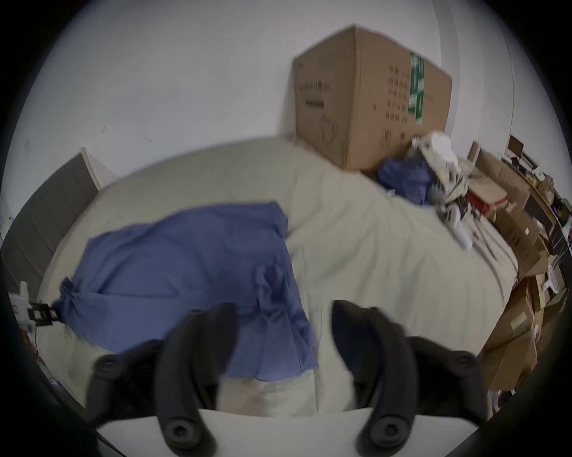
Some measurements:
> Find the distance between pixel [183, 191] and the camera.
Approx. 0.464m.
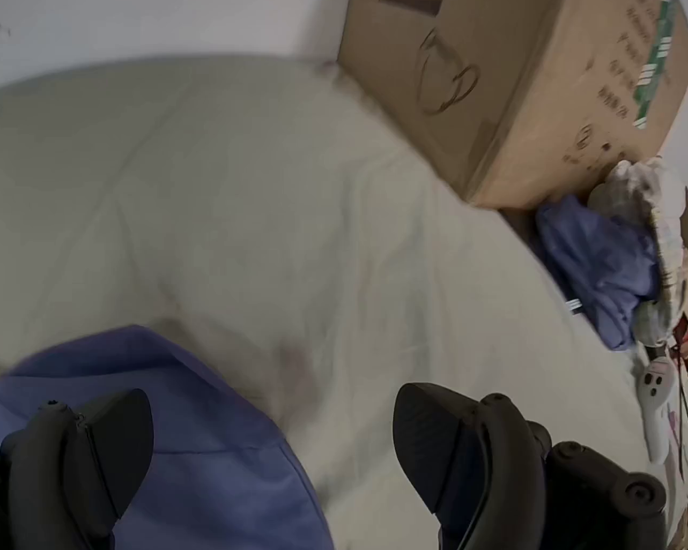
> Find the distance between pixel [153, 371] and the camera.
Approx. 0.130m.
